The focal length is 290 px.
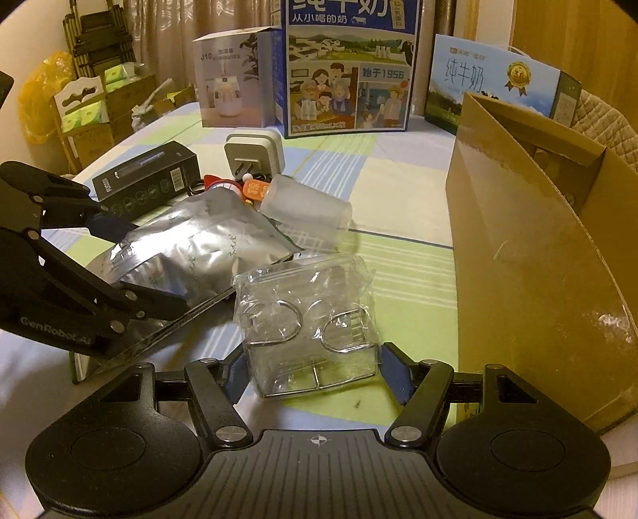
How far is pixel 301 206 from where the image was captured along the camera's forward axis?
10.09 inches

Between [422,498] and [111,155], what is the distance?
25.27 inches

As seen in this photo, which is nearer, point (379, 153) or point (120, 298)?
point (120, 298)

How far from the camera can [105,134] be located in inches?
34.08

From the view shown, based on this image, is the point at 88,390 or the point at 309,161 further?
the point at 309,161

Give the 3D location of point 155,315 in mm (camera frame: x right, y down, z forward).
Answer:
(-93, 22, 153)

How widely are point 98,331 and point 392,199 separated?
0.30 metres

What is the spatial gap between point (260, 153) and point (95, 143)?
1.12 metres

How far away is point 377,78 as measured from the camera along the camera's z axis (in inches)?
15.55

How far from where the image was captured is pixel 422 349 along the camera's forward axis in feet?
0.62

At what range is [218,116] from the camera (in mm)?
474

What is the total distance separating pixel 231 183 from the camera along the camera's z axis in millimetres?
263

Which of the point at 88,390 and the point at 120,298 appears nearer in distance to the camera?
the point at 120,298

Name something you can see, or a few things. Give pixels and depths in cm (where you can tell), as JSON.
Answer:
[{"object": "clear packet", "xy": [307, 319]}, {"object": "open cardboard box", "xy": [530, 256], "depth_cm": 10.0}]

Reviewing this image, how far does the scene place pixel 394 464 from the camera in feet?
0.16

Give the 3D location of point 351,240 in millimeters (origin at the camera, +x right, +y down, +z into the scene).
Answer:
(31, -32, 267)

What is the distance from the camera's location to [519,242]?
0.370ft
